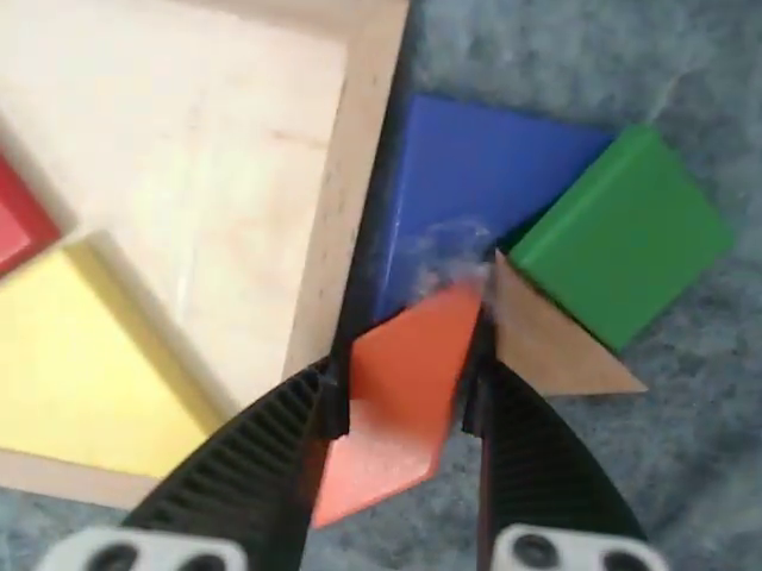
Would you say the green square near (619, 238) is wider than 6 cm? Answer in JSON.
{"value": false}
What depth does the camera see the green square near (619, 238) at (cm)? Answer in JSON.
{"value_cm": 10.9}
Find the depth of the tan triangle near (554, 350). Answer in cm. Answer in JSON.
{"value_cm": 11.9}
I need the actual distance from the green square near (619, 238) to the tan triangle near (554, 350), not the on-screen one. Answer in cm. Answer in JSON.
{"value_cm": 2.8}
